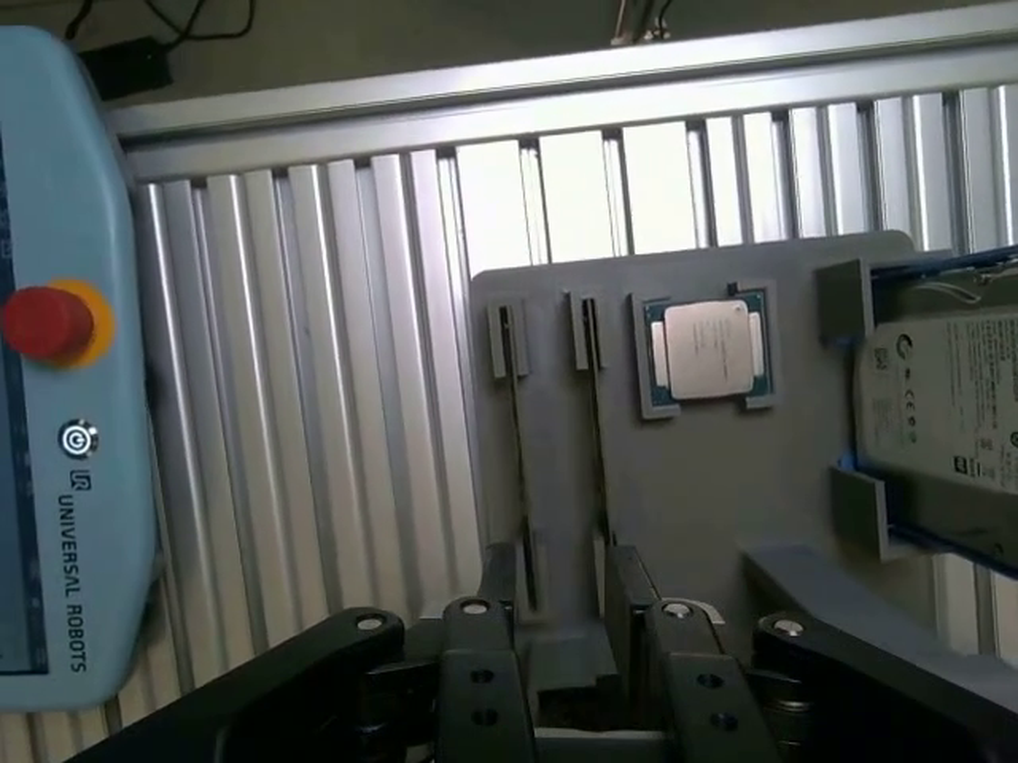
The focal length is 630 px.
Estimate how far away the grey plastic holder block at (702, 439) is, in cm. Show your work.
Real size ~ 17.7 cm
Edges: (476, 453), (849, 431)
Apparent size = sqrt((849 - 476)**2 + (453 - 431)**2) = 374 px
Distance = focal length * real size / apparent size = 630 * 17.7 / 374 = 29.8 cm
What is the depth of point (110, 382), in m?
0.265
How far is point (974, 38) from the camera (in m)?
0.292
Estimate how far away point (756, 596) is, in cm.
29.8
